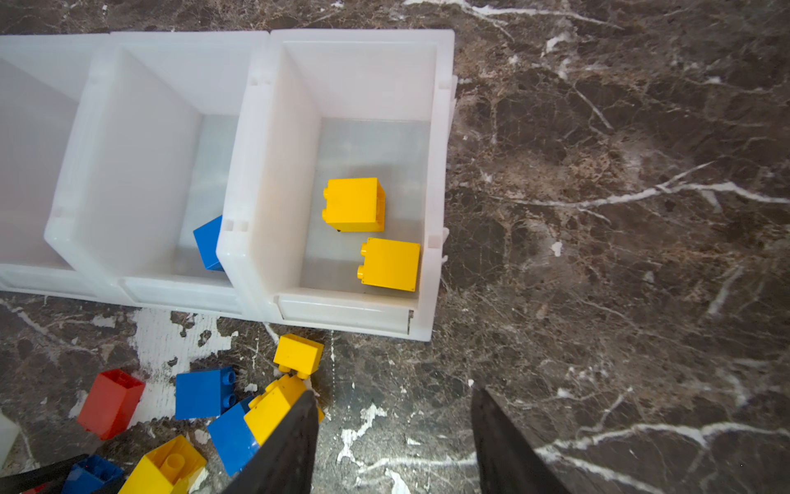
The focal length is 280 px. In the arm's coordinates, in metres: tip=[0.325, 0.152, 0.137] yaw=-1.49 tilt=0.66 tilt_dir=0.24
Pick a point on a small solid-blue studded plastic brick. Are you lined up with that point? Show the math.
Small solid-blue studded plastic brick: pixel (204, 388)
Spot straight below the gripper: (409, 347)
Error right in the image ≈ -0.159 m
Error up in the image ≈ -0.028 m
Image right, in the arm's axes = (cos(yaw), sin(yaw)) = (cos(-1.49), sin(-1.49)) = (0.081, -0.997)
Image up, in the arm's axes = (-sin(yaw), cos(yaw)) = (0.997, 0.081)
Move = error right × image right + error up × image up = -0.159 × (0.081, -0.997) + (-0.028) × (0.997, 0.081) = (-0.041, 0.156) m
Goal = tip + move = (0.325, 0.152) + (-0.041, 0.156) = (0.284, 0.308) m
Length of the move = √((-0.041)² + 0.156²) = 0.161 m
Lined up (within 0.02 m)? 0.161 ≥ 0.02, so no
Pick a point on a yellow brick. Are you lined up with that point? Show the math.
Yellow brick: pixel (388, 270)
Spot straight below the gripper: (409, 347)
Error right in the image ≈ -0.012 m
Error up in the image ≈ 0.053 m
Image right, in the arm's axes = (cos(yaw), sin(yaw)) = (cos(-1.49), sin(-1.49)) = (0.081, -0.997)
Image up, in the arm's axes = (-sin(yaw), cos(yaw)) = (0.997, 0.081)
Move = error right × image right + error up × image up = -0.012 × (0.081, -0.997) + 0.053 × (0.997, 0.081) = (0.052, 0.016) m
Goal = tip + move = (0.325, 0.152) + (0.052, 0.016) = (0.377, 0.168) m
Length of the move = √(0.052² + 0.016²) = 0.054 m
Lined up (within 0.02 m)? 0.054 ≥ 0.02, so no
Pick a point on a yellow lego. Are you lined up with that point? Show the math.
Yellow lego: pixel (168, 469)
Spot straight below the gripper: (409, 347)
Error right in the image ≈ -0.174 m
Error up in the image ≈ -0.078 m
Image right, in the arm's axes = (cos(yaw), sin(yaw)) = (cos(-1.49), sin(-1.49)) = (0.081, -0.997)
Image up, in the arm's axes = (-sin(yaw), cos(yaw)) = (0.997, 0.081)
Move = error right × image right + error up × image up = -0.174 × (0.081, -0.997) + (-0.078) × (0.997, 0.081) = (-0.092, 0.167) m
Goal = tip + move = (0.325, 0.152) + (-0.092, 0.167) = (0.233, 0.319) m
Length of the move = √((-0.092)² + 0.167²) = 0.191 m
Lined up (within 0.02 m)? 0.191 ≥ 0.02, so no
